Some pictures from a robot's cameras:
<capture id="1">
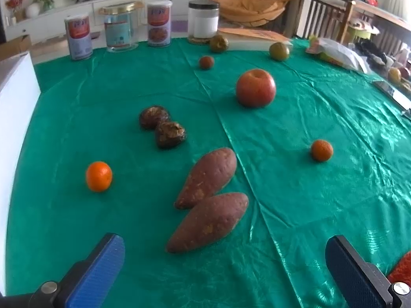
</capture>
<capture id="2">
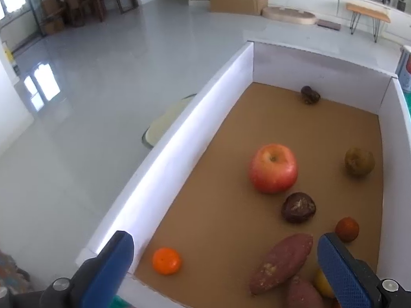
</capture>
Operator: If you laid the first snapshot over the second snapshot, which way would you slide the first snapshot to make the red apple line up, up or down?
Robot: down
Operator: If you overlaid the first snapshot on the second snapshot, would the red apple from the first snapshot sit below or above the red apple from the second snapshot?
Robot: above
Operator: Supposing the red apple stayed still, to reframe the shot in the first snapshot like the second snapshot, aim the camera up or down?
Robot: up
